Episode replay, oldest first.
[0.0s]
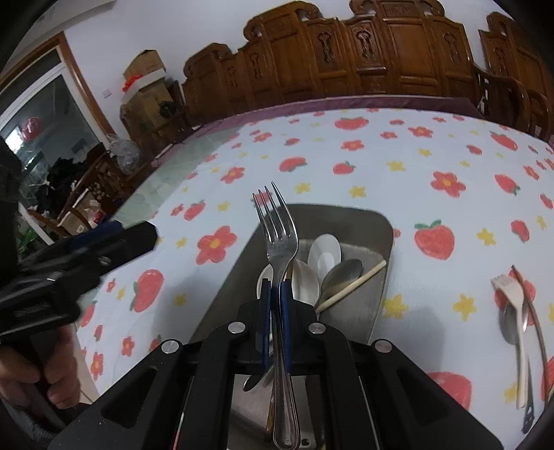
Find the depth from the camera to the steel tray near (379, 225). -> ~6.4 inches.
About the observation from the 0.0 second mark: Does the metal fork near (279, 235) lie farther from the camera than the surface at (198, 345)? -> Yes.
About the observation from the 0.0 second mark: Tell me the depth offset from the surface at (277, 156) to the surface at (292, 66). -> ~22.4 inches.
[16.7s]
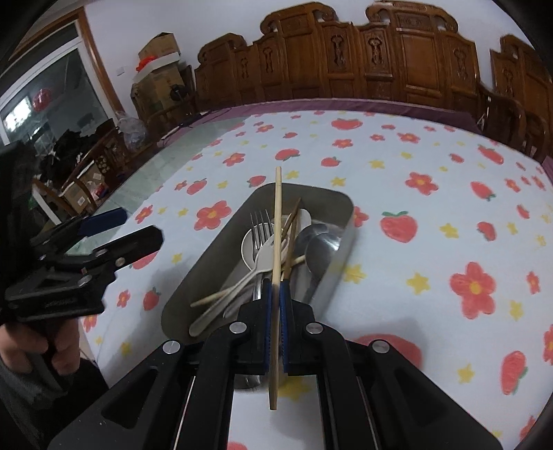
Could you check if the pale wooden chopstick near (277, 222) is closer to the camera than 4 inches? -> No.
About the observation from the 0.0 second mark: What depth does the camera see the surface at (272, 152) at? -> ~16.9 inches.
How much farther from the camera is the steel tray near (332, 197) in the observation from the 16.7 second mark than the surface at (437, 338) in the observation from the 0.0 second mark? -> 4.0 inches.
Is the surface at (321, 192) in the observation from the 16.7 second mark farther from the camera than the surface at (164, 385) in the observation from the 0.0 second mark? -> Yes.
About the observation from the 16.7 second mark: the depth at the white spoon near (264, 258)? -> ~8.2 inches.
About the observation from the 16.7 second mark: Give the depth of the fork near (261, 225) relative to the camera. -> ~9.5 inches.
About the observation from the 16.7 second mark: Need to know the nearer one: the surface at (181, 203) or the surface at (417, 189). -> The surface at (417, 189).
